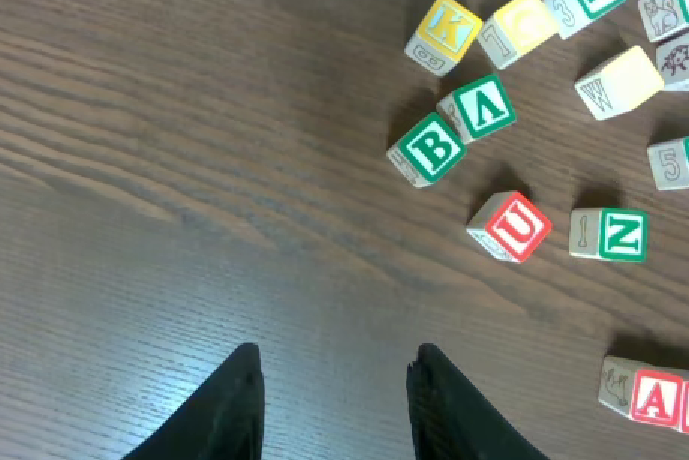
<question>The block near (447, 32) closer than 30 centimetres to the fingertips? Write 1 for yes and 0 for no.</question>
<answer>1</answer>
<question>What's the remaining forward stroke to the cube near (683, 3) (centimetres)?</question>
<answer>24.5</answer>
<question>Left of the end effector or right of it, where's the cube near (683, 3)?</question>
<answer>right</answer>
